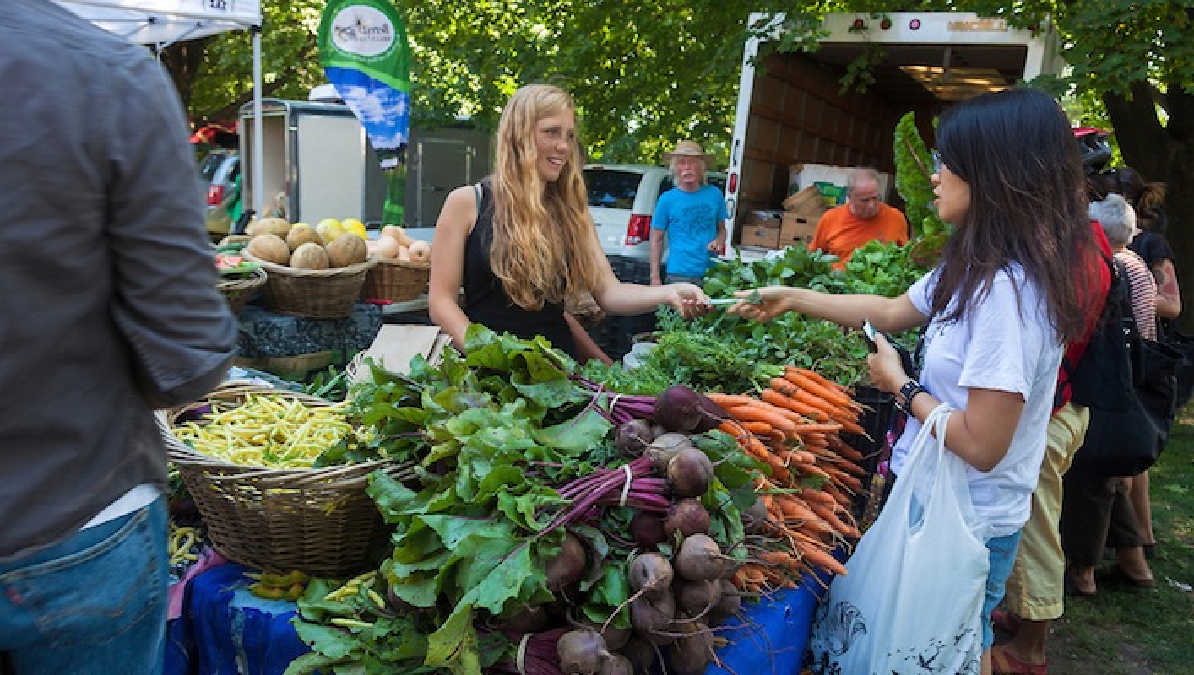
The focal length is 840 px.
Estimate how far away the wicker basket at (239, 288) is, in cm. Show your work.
Endpoints: (218, 282), (266, 282)
Actual size ≈ 24.2 cm
Size in the image = 266 − 218 = 48 px
Distance from the camera = focal length × actual size / size in the image = 840 × 24.2 / 48 = 423.5 cm
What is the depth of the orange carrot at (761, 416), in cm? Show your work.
Endpoints: (727, 411), (794, 423)
Actual size ≈ 19.5 cm
Size in the image = √((794 − 727)² + (423 − 411)²) = 68 px
Distance from the camera = focal length × actual size / size in the image = 840 × 19.5 / 68 = 240.9 cm
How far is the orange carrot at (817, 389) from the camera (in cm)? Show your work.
Endpoints: (785, 369), (861, 407)
Actual size ≈ 27.0 cm
Size in the image = √((861 − 785)² + (407 − 369)²) = 85 px
Distance from the camera = focal length × actual size / size in the image = 840 × 27.0 / 85 = 266.8 cm
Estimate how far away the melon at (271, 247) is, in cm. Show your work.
Endpoints: (247, 242), (290, 256)
Actual size ≈ 25.2 cm
Size in the image = √((290 − 247)² + (256 − 242)²) = 45 px
Distance from the camera = focal length × actual size / size in the image = 840 × 25.2 / 45 = 470.4 cm
